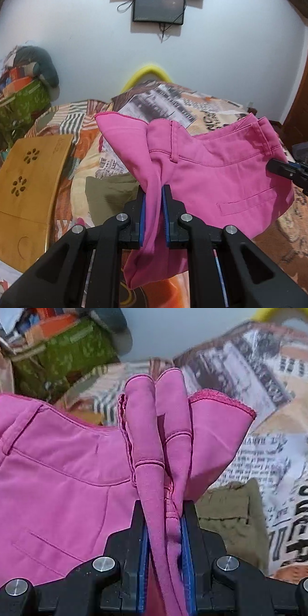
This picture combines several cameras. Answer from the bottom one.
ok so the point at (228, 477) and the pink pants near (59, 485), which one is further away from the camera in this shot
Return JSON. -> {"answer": "point at (228, 477)"}
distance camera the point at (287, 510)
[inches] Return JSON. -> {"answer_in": 12.3}
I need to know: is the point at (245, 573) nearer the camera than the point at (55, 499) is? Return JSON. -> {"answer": true}
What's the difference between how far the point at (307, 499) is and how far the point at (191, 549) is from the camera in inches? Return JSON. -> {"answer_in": 8.2}
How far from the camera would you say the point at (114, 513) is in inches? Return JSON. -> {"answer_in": 6.3}
